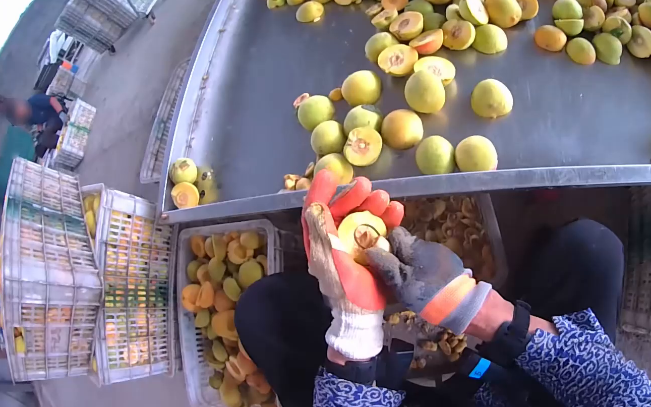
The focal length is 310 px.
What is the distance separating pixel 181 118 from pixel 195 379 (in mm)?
701

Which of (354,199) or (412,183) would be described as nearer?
(354,199)

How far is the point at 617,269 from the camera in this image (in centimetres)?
23.0

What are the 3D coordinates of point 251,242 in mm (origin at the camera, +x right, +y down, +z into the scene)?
(-178, 87, 719)

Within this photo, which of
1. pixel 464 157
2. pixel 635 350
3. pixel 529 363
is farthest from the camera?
pixel 635 350

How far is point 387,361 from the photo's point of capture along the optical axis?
327 mm

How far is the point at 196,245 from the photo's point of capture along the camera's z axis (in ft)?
2.665

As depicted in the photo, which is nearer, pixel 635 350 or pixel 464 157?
pixel 464 157

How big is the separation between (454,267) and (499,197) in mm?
569

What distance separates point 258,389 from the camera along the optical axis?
0.677 meters

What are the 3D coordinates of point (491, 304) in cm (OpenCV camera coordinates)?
(17.0, 10.6, 27.8)

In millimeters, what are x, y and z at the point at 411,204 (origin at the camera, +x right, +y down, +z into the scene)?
(193, 1, 685)

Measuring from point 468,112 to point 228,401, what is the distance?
0.873m

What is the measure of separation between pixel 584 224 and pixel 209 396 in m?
1.011

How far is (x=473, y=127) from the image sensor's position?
1.434ft

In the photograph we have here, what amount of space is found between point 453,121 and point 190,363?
89.7 centimetres

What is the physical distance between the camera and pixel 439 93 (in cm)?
41.5

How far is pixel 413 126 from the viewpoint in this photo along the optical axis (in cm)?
45.4

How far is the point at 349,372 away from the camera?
30.9 centimetres

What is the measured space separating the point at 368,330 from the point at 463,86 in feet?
1.377

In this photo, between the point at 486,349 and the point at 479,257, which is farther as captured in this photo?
the point at 479,257

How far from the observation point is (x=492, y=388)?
12.51 inches

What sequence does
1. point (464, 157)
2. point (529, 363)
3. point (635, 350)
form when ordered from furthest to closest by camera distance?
point (635, 350) > point (464, 157) > point (529, 363)
